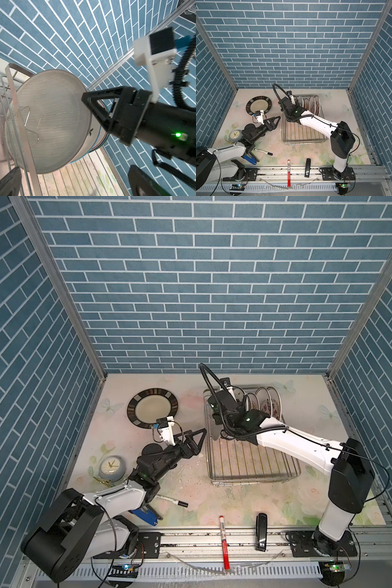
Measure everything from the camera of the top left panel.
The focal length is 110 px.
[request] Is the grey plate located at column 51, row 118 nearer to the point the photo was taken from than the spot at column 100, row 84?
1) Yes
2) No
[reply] 1
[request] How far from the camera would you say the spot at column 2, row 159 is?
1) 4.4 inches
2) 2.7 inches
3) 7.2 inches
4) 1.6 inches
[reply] 3
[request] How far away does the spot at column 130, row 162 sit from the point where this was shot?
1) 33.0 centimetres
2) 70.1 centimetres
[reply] 2
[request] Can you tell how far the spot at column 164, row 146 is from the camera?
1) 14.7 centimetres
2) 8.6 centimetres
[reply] 1
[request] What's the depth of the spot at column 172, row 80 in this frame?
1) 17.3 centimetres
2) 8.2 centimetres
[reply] 1
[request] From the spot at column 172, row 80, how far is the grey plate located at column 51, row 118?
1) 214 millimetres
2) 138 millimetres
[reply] 1
